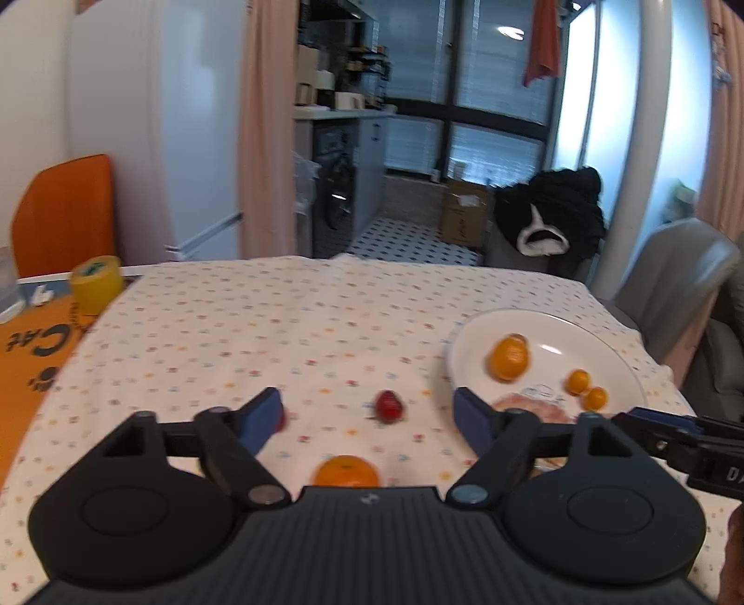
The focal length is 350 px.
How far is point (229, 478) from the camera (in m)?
0.062
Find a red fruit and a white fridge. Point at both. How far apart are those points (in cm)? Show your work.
Red fruit: pixel (388, 408), depth: about 26.3 cm
White fridge: pixel (153, 72), depth: about 58.2 cm
Offset in the image plane: about 87.1 cm
Depth offset = 58.2 - 26.3 = 31.9 cm
Total distance = sqrt(offset in the image plane^2 + depth offset^2) = sqrt(87.1^2 + 31.9^2) = 92.8 cm
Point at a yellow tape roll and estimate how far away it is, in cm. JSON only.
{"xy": [96, 282], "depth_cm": 34.0}
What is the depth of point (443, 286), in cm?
47.0
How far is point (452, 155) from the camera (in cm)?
255.1
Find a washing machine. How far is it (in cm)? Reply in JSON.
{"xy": [334, 137], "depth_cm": 162.4}
